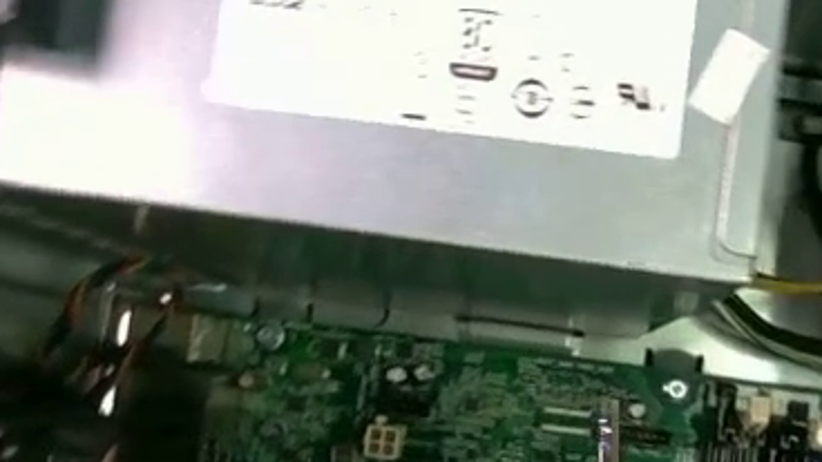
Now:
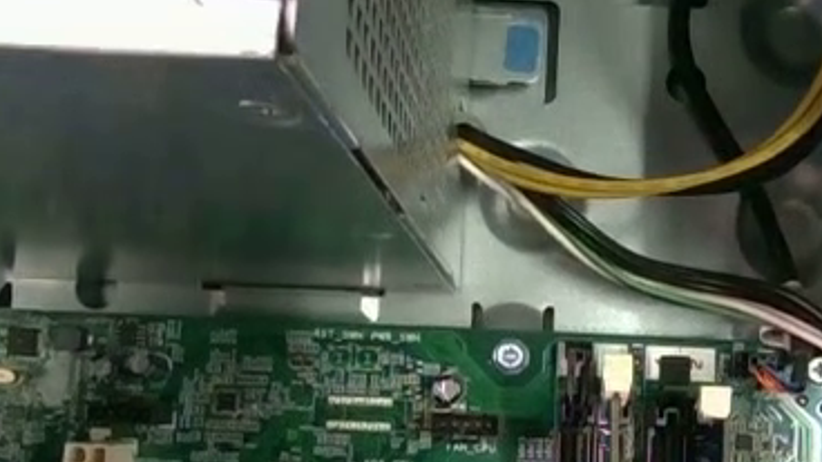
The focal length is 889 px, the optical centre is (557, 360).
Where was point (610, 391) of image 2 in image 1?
[753, 422]
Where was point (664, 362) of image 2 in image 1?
[792, 404]
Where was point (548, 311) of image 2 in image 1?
[699, 357]
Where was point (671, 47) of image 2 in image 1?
[802, 174]
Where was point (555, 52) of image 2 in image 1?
hidden
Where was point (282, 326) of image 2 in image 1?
[516, 354]
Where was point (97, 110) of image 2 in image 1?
[618, 282]
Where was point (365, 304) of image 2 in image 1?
[569, 342]
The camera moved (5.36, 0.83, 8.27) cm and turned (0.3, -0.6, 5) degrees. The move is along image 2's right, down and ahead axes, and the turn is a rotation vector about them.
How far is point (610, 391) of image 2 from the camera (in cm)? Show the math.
In image 1: (753, 422)
Lens distortion: small
Corrected for the turn = (753, 422) rotated by (-0.3, 0.6, -5) degrees = (768, 409)
Parallax in x = 768 - 610 = 158 px
Pixels from centre = 768 - 557 = 211 px
Depth = (focal length * move right - pixels from centre * move ahead) / parallax = (889 * 5.36 - 211 * 8.27) / 158 = (4765.04 - 1744.97) / 158 = 3020.07 / 158 = 19.1 cm
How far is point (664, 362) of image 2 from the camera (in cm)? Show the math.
In image 1: (792, 404)
Lens distortion: small
Corrected for the turn = (792, 404) rotated by (-0.3, 0.6, -5) degrees = (805, 388)
Parallax in x = 805 - 664 = 141 px
Pixels from centre = 805 - 557 = 248 px
Depth = (focal length * move right - pixels from centre * move ahead) / parallax = (889 * 5.36 - 248 * 8.27) / 141 = (4765.04 - 2050.96) / 141 = 2714.08 / 141 = 19.2 cm
